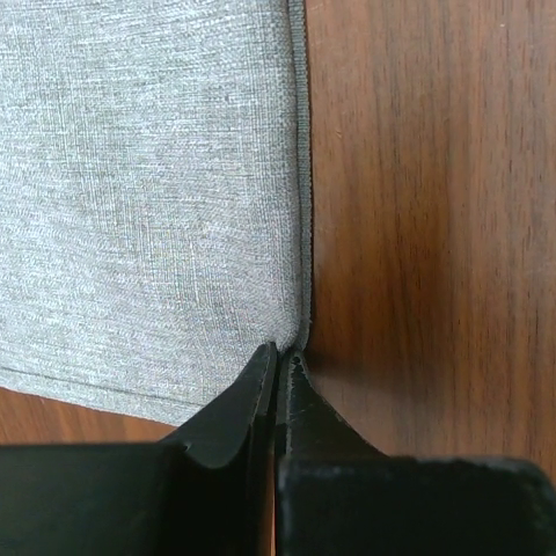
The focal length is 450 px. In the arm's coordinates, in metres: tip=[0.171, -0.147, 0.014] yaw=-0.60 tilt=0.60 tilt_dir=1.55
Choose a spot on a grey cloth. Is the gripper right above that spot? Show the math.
Grey cloth: at (119, 144)
Spot straight below the gripper: (284, 352)
Gap right in the image ~ -0.053 m
Gap up in the image ~ 0.065 m
Image right, in the arm's axes = (cos(yaw), sin(yaw)) = (cos(-0.60), sin(-0.60)) = (0.825, -0.565)
Image up, in the arm's axes = (-sin(yaw), cos(yaw)) = (0.565, 0.825)
Move = gap right * image right + gap up * image up = -0.053 * (0.825, -0.565) + 0.065 * (0.565, 0.825) = (-0.007, 0.084) m
Target = tip + move = (0.171, -0.147) + (-0.007, 0.084) = (0.164, -0.063) m
Distance to move = sqrt((-0.007)**2 + 0.084**2) = 0.084 m
Lined up (within 0.02 m)? 0.084 >= 0.02, so no
